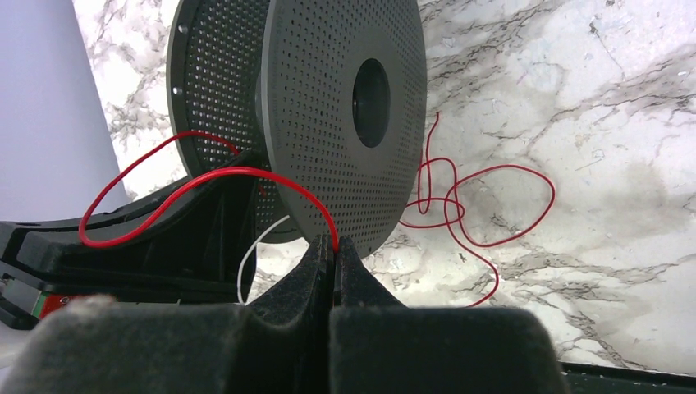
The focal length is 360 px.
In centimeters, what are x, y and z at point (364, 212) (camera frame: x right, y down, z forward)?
(0.9, 0.8, 21.1)

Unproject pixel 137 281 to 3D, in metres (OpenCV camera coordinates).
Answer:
(-0.085, 0.033, 0.141)

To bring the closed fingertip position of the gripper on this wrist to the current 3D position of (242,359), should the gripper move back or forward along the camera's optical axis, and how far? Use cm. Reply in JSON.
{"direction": "back", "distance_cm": 11.3}

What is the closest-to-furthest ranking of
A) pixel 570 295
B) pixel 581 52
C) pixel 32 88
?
pixel 581 52 → pixel 570 295 → pixel 32 88

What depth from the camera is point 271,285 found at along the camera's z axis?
470 millimetres

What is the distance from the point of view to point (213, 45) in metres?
0.19

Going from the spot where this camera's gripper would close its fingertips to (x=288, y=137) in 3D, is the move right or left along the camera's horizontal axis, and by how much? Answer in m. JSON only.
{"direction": "left", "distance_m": 0.021}

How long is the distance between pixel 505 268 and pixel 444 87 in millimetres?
160

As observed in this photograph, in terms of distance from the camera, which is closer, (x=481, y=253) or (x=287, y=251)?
(x=481, y=253)

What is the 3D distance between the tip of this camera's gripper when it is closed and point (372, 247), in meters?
0.08

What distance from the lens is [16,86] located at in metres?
0.57

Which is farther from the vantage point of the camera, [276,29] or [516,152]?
[516,152]

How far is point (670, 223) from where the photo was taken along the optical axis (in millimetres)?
235

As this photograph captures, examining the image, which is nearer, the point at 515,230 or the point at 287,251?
the point at 515,230

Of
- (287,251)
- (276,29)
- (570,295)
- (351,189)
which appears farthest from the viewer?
(287,251)

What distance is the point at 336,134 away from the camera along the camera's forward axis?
18.2 cm

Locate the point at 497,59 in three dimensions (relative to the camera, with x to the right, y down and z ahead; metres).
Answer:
(0.113, -0.107, 0.271)

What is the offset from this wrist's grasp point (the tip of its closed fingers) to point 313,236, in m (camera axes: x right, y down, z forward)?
(-0.012, -0.001, 0.021)

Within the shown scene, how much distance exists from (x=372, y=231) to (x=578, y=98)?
17.5 cm

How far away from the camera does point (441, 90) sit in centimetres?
29.9

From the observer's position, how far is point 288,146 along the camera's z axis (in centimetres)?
15.5

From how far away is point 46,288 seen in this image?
0.358 ft

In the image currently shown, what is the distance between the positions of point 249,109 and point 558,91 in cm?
21.5

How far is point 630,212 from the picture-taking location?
0.24 metres

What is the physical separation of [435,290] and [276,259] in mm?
210

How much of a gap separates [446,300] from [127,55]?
58.0 centimetres
